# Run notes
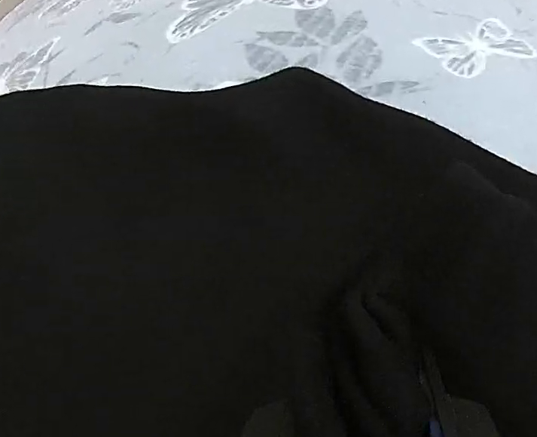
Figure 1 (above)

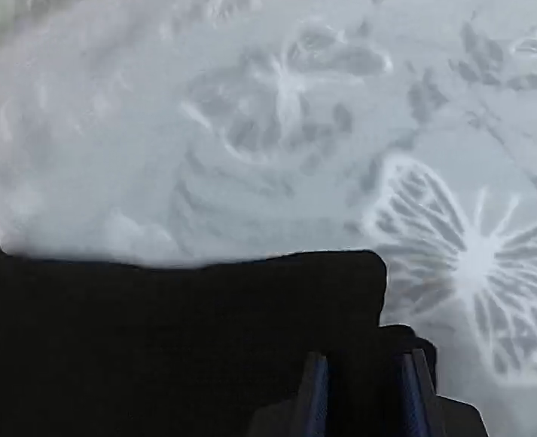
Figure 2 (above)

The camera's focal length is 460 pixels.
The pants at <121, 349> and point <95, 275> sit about 2.0 inches from each other.
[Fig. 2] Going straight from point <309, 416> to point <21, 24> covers 44.9 inches.
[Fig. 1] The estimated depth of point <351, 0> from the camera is 12.3 inches.
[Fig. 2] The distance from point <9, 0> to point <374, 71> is 40.2 inches.
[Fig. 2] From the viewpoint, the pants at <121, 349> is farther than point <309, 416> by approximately 3.6 inches.
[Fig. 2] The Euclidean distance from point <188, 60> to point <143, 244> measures 7.4 inches.
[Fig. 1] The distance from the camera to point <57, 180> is 8.6 inches.
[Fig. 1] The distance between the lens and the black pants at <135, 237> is 7.1 inches.
